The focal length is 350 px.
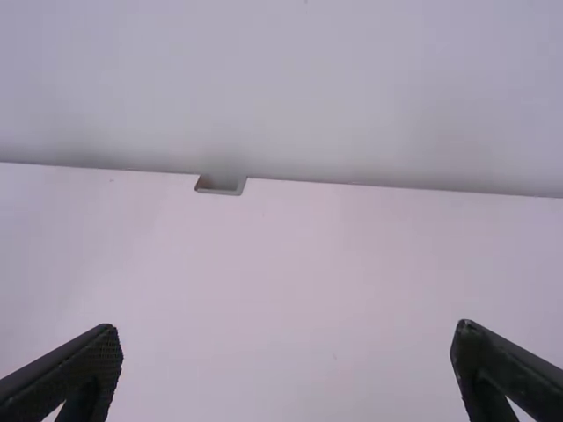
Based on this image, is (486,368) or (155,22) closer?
(486,368)

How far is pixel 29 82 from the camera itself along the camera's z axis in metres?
0.425

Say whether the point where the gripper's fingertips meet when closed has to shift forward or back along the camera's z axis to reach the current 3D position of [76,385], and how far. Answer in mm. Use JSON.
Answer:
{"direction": "back", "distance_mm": 19}

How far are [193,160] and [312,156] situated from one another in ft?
0.545

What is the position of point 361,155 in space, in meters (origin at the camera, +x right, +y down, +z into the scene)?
(0.095, -0.071, 0.411)

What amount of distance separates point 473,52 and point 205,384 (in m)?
0.371

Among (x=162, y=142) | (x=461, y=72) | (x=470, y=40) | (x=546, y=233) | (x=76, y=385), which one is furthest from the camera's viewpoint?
(x=162, y=142)

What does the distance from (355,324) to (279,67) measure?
0.260m

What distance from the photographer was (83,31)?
14.00 inches

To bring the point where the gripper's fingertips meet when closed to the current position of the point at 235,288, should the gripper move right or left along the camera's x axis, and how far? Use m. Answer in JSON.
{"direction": "left", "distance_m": 0.048}

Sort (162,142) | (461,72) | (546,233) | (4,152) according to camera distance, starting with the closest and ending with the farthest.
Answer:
(461,72) → (546,233) → (162,142) → (4,152)

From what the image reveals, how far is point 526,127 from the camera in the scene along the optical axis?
34.3cm

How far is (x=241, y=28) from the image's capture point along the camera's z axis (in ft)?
1.057

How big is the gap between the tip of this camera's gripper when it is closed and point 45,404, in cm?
5.5

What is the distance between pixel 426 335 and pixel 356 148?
0.215 m

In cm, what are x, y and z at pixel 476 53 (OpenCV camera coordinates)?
(17.0, -14.2, 29.9)

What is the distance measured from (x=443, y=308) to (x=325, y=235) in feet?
0.445

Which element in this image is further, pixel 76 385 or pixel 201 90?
pixel 201 90

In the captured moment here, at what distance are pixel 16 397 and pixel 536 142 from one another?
44.0 centimetres

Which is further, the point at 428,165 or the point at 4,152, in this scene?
the point at 4,152

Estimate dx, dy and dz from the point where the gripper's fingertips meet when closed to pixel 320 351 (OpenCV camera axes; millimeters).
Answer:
(33, 85, 207)

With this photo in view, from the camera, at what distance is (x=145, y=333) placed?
327 millimetres

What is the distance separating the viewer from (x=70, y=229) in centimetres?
42.2

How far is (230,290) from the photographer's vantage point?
348 mm

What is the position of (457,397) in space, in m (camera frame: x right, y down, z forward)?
(0.138, 0.144, 0.268)

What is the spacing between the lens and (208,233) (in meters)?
0.398

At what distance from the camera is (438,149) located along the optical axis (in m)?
0.384
